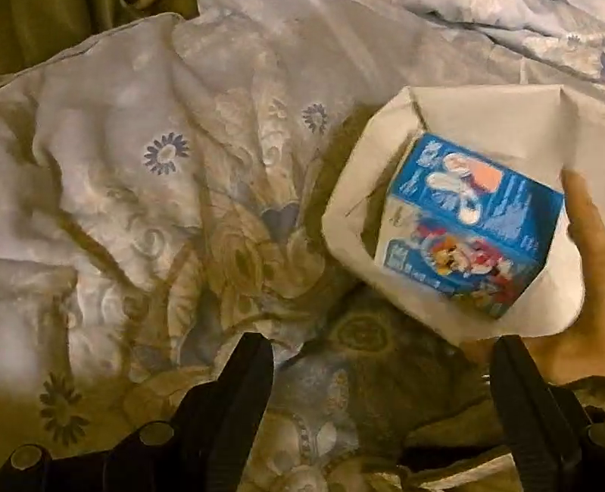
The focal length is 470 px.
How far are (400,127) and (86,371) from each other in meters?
0.233

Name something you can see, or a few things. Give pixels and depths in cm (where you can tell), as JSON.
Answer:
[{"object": "blue cartoon-printed box", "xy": [472, 239]}, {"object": "floral bedspread", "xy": [72, 162], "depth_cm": 23.0}]

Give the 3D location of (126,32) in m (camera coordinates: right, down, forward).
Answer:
(-0.154, -0.174, 0.343)

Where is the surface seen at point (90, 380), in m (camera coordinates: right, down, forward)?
(-0.091, 0.056, 0.176)

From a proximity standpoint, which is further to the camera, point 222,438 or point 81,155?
point 81,155

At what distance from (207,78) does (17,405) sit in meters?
0.251

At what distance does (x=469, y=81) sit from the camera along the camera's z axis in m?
0.429

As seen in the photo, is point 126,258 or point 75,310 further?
point 126,258

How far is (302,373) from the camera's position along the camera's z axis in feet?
0.780

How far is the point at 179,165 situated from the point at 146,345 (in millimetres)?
102

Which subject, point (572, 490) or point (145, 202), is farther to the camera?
point (145, 202)

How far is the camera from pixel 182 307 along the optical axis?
0.222 m

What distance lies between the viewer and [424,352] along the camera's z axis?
24.7 cm

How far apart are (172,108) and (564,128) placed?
0.262 metres

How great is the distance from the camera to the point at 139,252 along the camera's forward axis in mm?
214

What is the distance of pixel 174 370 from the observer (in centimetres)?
20.8

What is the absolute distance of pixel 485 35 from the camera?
458 mm

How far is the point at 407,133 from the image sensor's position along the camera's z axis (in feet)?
0.967
